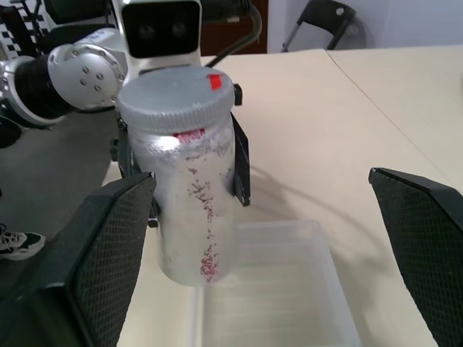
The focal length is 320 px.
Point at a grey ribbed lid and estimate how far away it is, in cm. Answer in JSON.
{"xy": [172, 100], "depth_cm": 12.0}
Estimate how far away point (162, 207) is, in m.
0.135
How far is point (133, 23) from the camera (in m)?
0.159
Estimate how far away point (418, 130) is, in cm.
42.9
